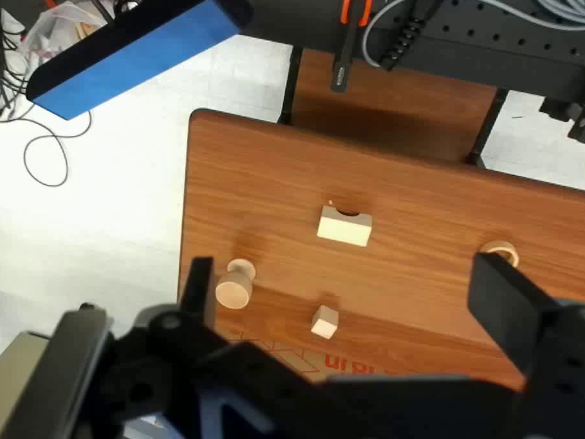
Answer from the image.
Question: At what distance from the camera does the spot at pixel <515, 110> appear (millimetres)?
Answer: It's about 1244 mm away.

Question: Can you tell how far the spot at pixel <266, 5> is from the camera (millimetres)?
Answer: It's roughly 534 mm from the lens.

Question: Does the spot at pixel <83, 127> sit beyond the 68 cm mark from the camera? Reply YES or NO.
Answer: YES

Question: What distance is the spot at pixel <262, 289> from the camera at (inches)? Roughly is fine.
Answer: Looks like 27 in.

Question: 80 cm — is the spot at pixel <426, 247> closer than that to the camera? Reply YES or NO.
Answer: YES

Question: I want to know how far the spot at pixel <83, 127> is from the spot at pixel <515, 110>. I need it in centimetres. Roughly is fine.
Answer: Somewhere around 127 cm.

